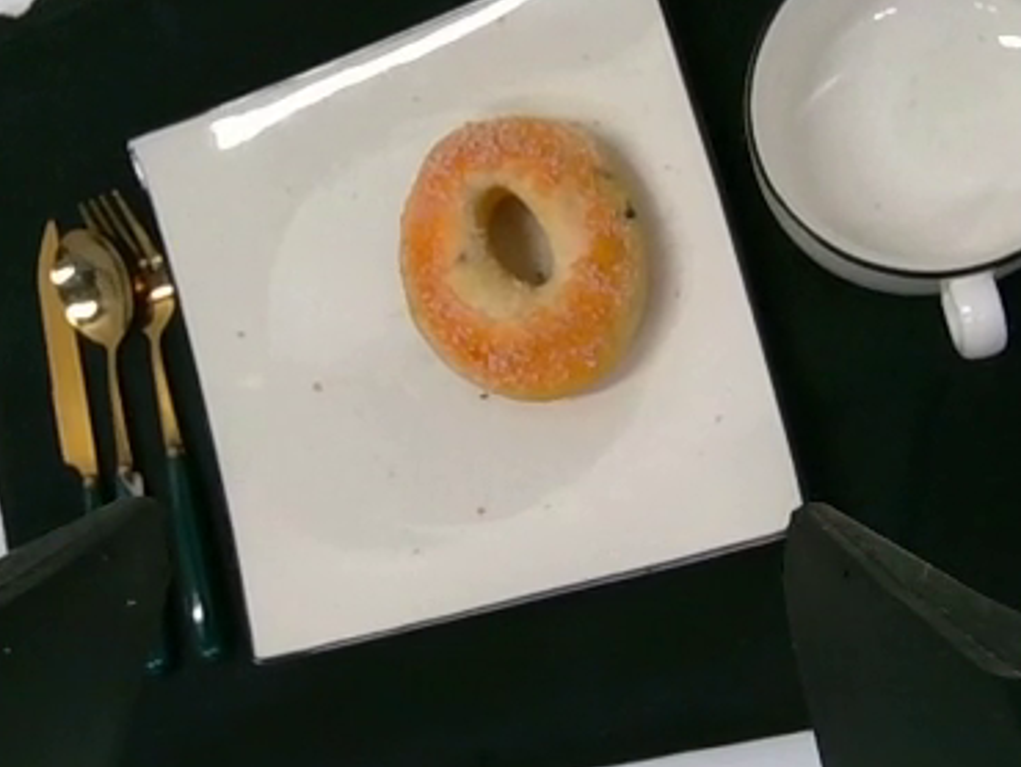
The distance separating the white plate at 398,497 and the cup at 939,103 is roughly 23.1 centimetres.
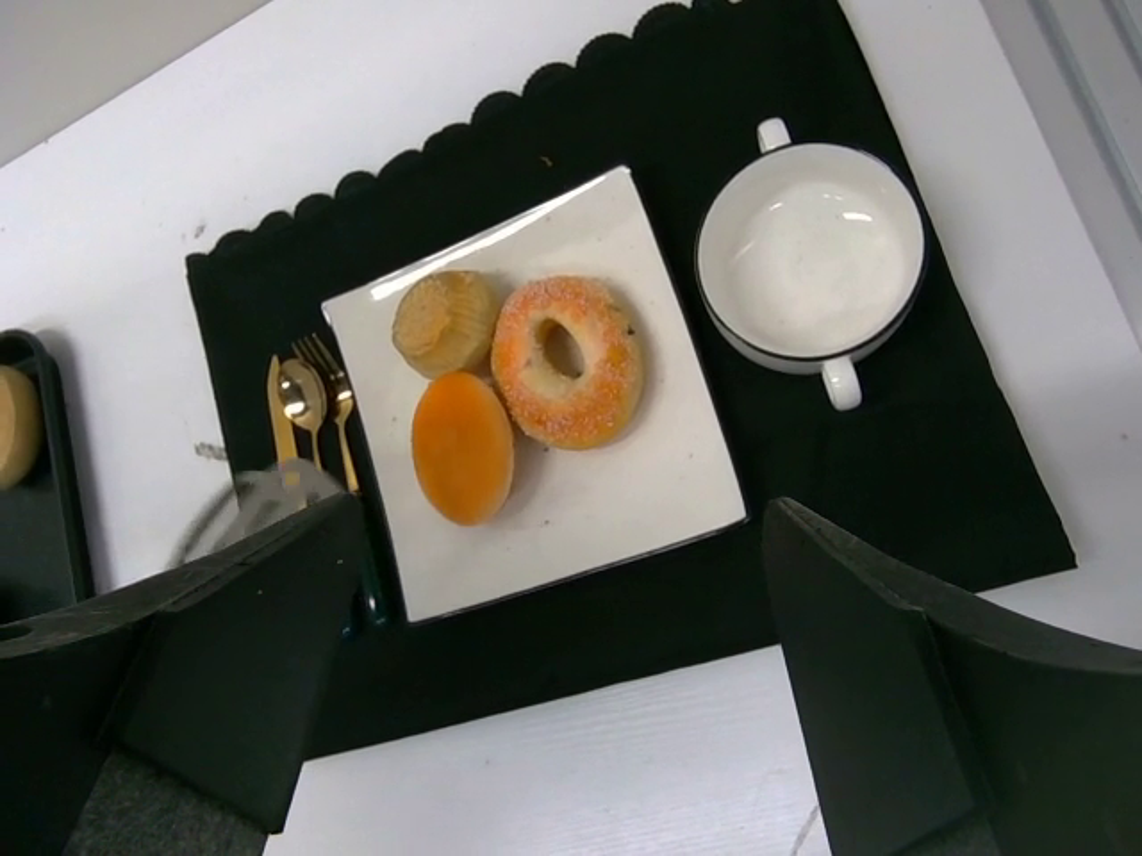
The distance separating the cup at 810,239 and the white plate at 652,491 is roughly 15.9 centimetres.
